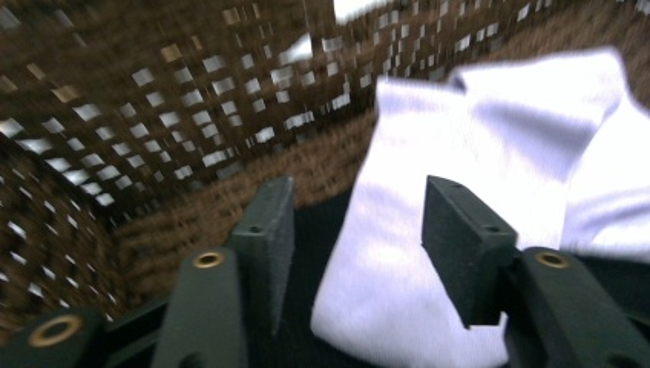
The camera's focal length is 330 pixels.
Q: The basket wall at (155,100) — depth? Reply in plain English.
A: It's about 14.4 cm away.
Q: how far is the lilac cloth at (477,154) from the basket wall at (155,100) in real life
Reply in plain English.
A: Roughly 14.0 cm.
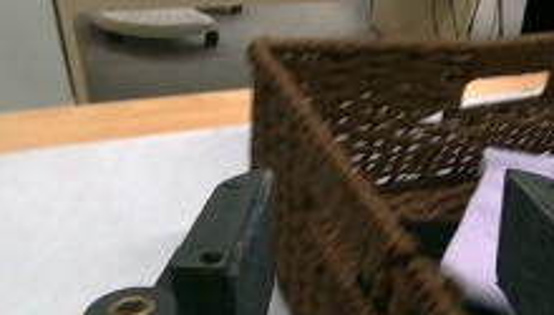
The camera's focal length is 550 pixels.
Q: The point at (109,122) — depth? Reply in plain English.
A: It's about 49.1 cm away.
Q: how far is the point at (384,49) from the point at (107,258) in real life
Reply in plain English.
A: Roughly 21.0 cm.
